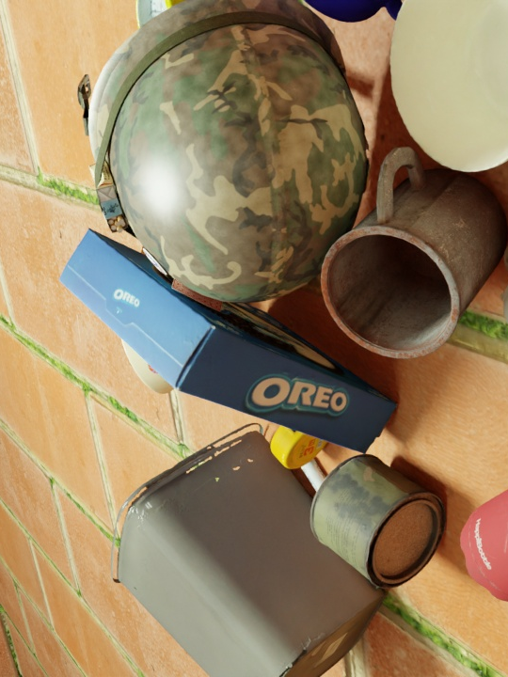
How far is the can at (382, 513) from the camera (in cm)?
73.2
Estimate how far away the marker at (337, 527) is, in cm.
85.3
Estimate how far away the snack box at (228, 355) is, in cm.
72.3
